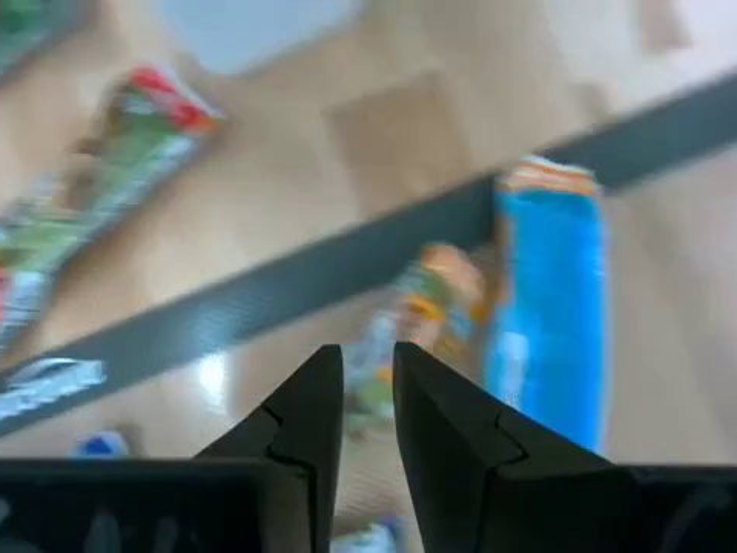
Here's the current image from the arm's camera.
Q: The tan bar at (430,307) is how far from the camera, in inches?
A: 6 in
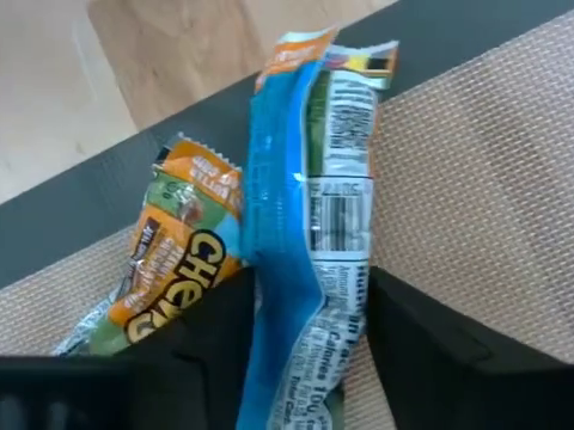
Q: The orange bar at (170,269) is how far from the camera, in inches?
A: 3 in
